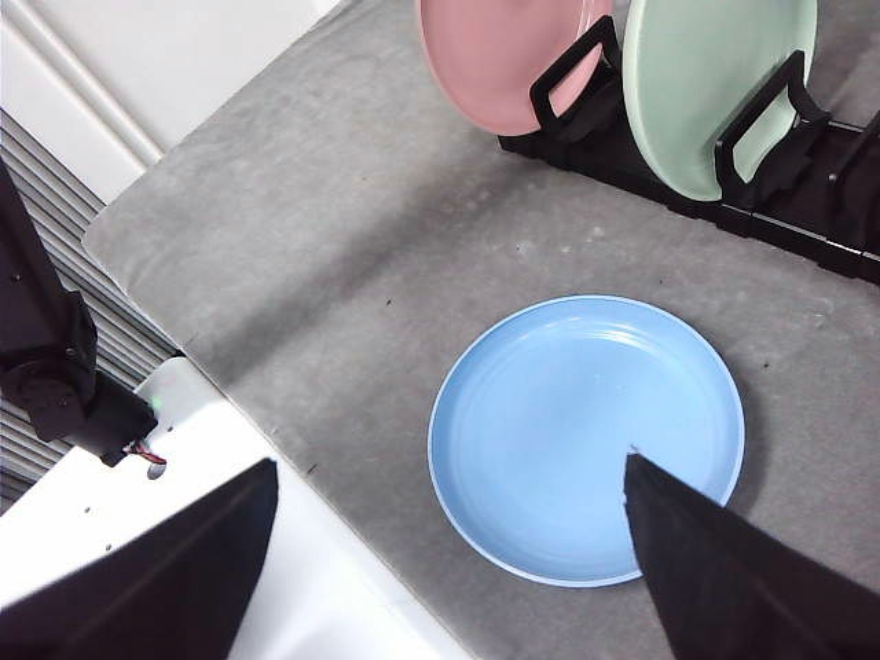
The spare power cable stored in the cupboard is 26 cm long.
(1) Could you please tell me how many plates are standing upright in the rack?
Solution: Two plates are standing upright in the rack.
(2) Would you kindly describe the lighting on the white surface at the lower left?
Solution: Very bright and overexposed
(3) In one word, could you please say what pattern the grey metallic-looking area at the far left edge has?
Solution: Ridged
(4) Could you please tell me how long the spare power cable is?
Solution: The spare power cable is 26 cm long.
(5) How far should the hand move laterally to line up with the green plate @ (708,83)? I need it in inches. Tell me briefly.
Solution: 7.2 inches right, more or less.
